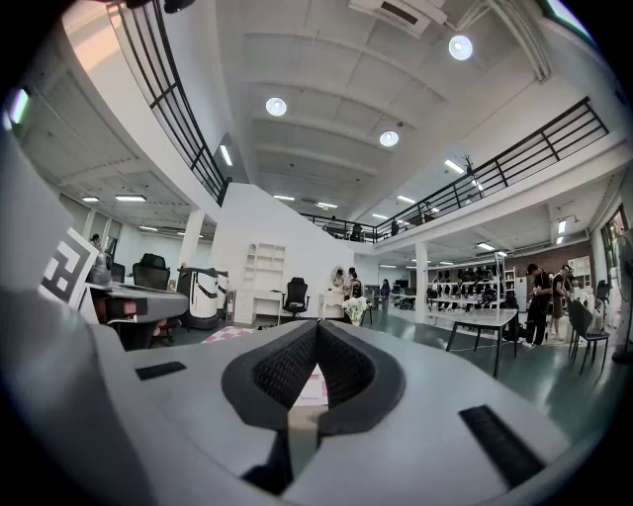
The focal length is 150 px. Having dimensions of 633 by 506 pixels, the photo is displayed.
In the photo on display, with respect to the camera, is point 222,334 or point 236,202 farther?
point 236,202

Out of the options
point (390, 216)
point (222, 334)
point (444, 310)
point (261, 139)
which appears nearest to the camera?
point (222, 334)

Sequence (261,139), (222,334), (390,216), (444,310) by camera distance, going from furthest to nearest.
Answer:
1. (390,216)
2. (261,139)
3. (444,310)
4. (222,334)

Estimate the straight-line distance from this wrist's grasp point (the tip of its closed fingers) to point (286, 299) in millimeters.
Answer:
3876

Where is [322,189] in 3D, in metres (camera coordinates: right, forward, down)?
(0.256, 7.909, -3.191)

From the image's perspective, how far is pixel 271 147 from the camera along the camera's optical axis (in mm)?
5444

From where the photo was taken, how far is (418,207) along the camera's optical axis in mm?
4124

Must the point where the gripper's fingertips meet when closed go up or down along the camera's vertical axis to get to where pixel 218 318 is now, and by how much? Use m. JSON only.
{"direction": "down", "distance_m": 1.370}

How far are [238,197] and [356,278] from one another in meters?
3.94

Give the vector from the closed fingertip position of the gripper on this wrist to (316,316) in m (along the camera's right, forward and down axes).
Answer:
(-0.054, 3.690, 1.816)

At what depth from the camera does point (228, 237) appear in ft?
11.96

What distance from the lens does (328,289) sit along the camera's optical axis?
4.08 metres

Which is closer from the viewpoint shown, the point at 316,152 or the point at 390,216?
the point at 316,152

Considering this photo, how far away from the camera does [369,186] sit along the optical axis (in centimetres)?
705.9

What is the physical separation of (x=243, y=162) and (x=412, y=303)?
10146mm

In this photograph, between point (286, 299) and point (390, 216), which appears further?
point (390, 216)

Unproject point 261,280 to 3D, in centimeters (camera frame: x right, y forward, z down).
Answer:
(-144.6, 363.4, 84.3)

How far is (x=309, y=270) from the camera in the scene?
3994 mm

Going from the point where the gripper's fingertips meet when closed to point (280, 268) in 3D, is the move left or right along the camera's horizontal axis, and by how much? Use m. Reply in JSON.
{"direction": "left", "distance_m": 0.975}

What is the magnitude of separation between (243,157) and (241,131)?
996mm

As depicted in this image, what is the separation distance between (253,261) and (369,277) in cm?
524.2

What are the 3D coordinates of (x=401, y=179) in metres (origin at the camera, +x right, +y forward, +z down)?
(3.207, 5.085, -2.634)

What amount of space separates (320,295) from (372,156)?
229.16 inches

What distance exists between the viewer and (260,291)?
313.1 centimetres

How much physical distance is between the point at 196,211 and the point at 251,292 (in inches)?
87.28

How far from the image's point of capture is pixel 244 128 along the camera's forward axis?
12.920ft

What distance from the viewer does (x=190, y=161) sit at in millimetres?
2375
